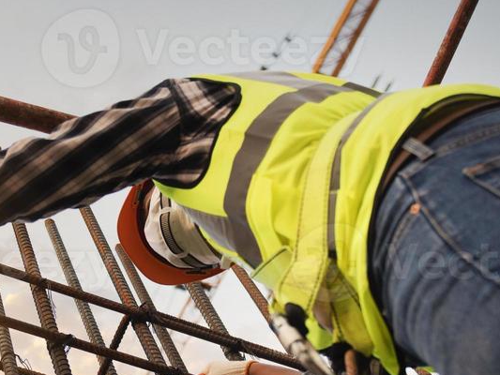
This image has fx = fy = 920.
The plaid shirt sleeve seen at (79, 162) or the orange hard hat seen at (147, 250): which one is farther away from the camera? The orange hard hat
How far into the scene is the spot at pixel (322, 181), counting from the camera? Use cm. 108.9 centimeters
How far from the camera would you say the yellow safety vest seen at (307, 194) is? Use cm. 110.4 centimeters
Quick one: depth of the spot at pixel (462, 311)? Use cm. 95.9 centimeters
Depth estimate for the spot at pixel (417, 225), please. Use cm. 101.0 centimeters
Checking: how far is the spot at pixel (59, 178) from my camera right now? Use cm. 125.5 centimeters
